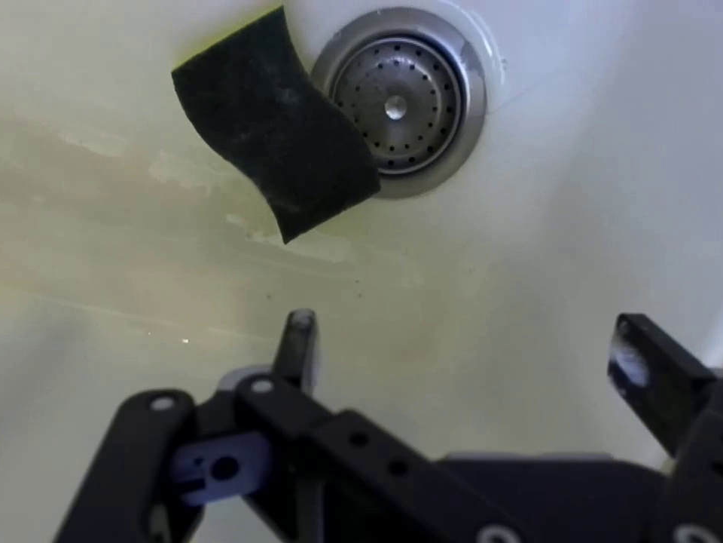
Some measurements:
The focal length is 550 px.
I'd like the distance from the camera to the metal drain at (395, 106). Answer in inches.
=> Around 13.9 in.
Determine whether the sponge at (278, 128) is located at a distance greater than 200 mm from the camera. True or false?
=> True.
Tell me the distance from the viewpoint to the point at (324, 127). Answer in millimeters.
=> Around 312 mm.
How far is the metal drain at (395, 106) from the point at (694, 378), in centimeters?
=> Around 26.7 cm.
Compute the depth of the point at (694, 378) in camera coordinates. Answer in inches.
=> Around 4.9 in.
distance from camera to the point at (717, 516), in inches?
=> Around 2.8 in.
